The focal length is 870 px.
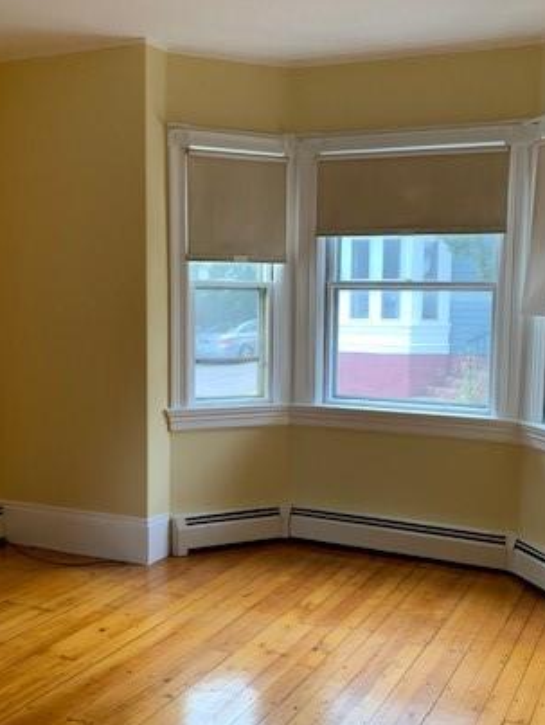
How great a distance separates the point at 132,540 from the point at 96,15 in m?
2.49

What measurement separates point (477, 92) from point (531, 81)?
0.84 feet

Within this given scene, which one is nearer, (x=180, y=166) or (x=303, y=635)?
(x=303, y=635)

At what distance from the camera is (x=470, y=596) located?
3.99 metres

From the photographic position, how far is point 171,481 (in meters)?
4.54

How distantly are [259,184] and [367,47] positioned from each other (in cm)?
86

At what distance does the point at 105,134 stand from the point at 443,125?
5.49 feet

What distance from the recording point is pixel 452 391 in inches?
177

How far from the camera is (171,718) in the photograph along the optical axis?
2793 mm

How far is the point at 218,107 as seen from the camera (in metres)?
4.53

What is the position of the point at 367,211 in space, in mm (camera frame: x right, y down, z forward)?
(494, -780, 4518)

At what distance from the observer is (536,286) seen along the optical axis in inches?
159

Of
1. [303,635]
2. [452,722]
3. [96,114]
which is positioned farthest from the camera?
[96,114]

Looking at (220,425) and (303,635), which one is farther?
(220,425)

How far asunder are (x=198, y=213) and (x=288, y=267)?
1.88 feet

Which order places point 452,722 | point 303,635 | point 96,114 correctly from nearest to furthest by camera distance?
1. point 452,722
2. point 303,635
3. point 96,114

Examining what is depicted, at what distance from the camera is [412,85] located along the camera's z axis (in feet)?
14.4

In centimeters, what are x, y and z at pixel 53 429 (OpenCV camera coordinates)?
(-117, 36, 461)

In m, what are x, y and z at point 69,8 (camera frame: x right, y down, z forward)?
(-0.87, -1.51, 3.78)

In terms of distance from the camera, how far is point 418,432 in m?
4.52

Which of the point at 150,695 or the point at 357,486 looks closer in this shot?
the point at 150,695

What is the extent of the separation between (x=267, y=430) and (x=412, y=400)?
0.81 metres

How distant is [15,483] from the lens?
15.6 feet
